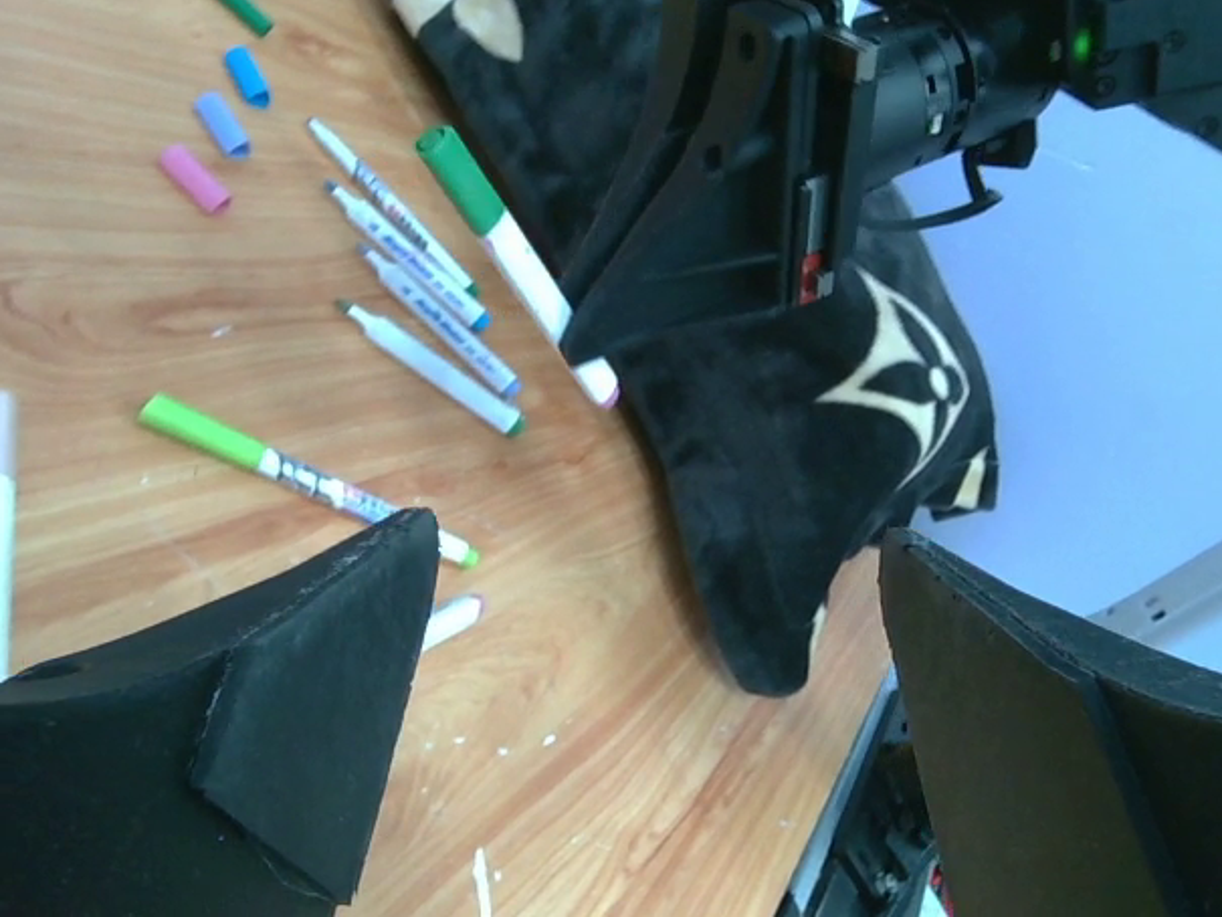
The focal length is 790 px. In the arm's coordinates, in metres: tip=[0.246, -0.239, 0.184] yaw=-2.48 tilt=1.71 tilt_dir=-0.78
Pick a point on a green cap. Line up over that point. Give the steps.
Green cap: pixel (441, 148)
Going straight down, the gripper lands at: (232, 827)
Error right in the image ≈ -0.069 m (measured parallel to the ground, though from here the point appears right of the landing spot)
Error up in the image ≈ 0.107 m
Image right, in the arm's axes = (cos(yaw), sin(yaw)) = (cos(-2.48), sin(-2.48)) = (-0.789, -0.614)
Image up, in the arm's axes = (-sin(yaw), cos(yaw)) = (0.614, -0.789)
Move = error right * image right + error up * image up = -0.069 * (-0.789, -0.614) + 0.107 * (0.614, -0.789) = (0.120, -0.042) m
New position = tip + move = (0.246, -0.239) + (0.120, -0.042) = (0.366, -0.281) m
Distance to move = sqrt(0.120^2 + (-0.042)^2) = 0.127 m
Already lined up (within 0.02 m)? 0.127 >= 0.02, so no
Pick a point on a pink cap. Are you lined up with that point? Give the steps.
Pink cap: pixel (176, 160)
Going straight down, the gripper lands at: (232, 827)
Error right in the image ≈ -0.144 m
Error up in the image ≈ 0.232 m
Image right, in the arm's axes = (cos(yaw), sin(yaw)) = (cos(-2.48), sin(-2.48)) = (-0.789, -0.614)
Image up, in the arm's axes = (-sin(yaw), cos(yaw)) = (0.614, -0.789)
Move = error right * image right + error up * image up = -0.144 * (-0.789, -0.614) + 0.232 * (0.614, -0.789) = (0.256, -0.095) m
New position = tip + move = (0.246, -0.239) + (0.256, -0.095) = (0.502, -0.334) m
Distance to move = sqrt(0.256^2 + (-0.095)^2) = 0.273 m
Lined up (within 0.02 m)? 0.273 >= 0.02, so no
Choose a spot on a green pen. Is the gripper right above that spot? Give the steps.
Green pen: pixel (168, 417)
Going straight down, the gripper lands at: (232, 827)
Error right in the image ≈ -0.082 m
Error up in the image ≈ 0.110 m
Image right, in the arm's axes = (cos(yaw), sin(yaw)) = (cos(-2.48), sin(-2.48)) = (-0.789, -0.614)
Image up, in the arm's axes = (-sin(yaw), cos(yaw)) = (0.614, -0.789)
Move = error right * image right + error up * image up = -0.082 * (-0.789, -0.614) + 0.110 * (0.614, -0.789) = (0.132, -0.036) m
New position = tip + move = (0.246, -0.239) + (0.132, -0.036) = (0.378, -0.275) m
Distance to move = sqrt(0.132^2 + (-0.036)^2) = 0.137 m
Lined up (within 0.02 m)? 0.137 >= 0.02, so no
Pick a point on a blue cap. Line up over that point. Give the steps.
Blue cap: pixel (213, 110)
Going straight down, the gripper lands at: (232, 827)
Error right in the image ≈ -0.152 m
Error up in the image ≈ 0.280 m
Image right, in the arm's axes = (cos(yaw), sin(yaw)) = (cos(-2.48), sin(-2.48)) = (-0.789, -0.614)
Image up, in the arm's axes = (-sin(yaw), cos(yaw)) = (0.614, -0.789)
Move = error right * image right + error up * image up = -0.152 * (-0.789, -0.614) + 0.280 * (0.614, -0.789) = (0.292, -0.128) m
New position = tip + move = (0.246, -0.239) + (0.292, -0.128) = (0.538, -0.367) m
Distance to move = sqrt(0.292^2 + (-0.128)^2) = 0.319 m
Already lined up (within 0.02 m)? 0.319 >= 0.02, so no
